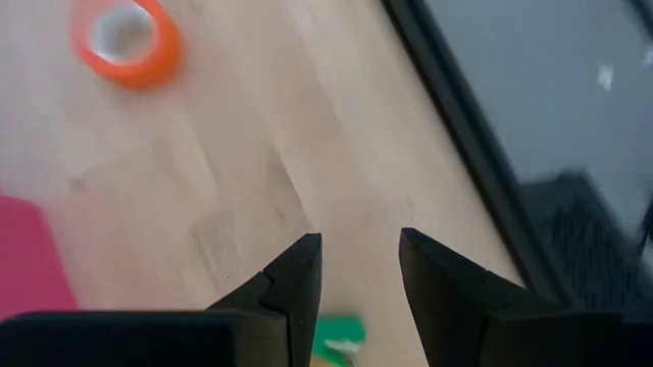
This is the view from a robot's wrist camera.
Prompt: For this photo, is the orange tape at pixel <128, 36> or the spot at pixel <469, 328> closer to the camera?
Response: The spot at pixel <469, 328>

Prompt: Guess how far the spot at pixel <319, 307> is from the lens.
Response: 21.7 centimetres

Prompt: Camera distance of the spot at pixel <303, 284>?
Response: 7.0 centimetres

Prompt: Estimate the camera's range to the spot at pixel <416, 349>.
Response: 21.4 centimetres

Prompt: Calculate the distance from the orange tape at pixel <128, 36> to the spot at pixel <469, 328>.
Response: 26.0 centimetres

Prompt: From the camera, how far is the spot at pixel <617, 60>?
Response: 23.6 centimetres

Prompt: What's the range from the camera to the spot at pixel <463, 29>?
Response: 23.6 centimetres

